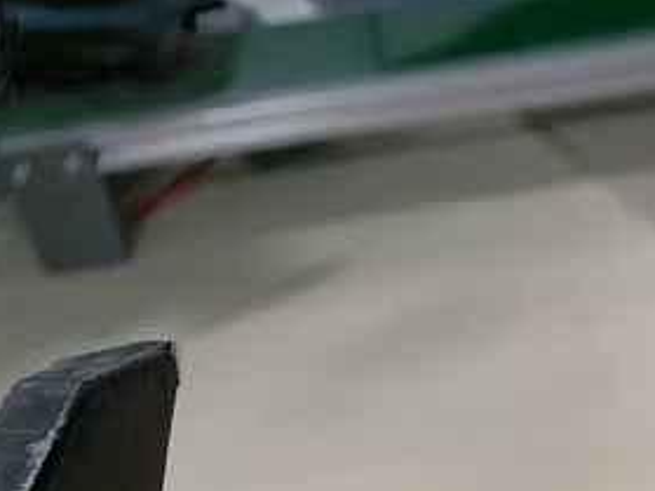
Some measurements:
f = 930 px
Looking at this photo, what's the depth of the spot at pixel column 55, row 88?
Around 41.7 cm.

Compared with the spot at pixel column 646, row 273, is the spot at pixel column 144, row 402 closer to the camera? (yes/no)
Yes.

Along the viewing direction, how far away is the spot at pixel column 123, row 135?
Around 39.3 cm.

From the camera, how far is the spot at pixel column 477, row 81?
Around 39.0 cm.

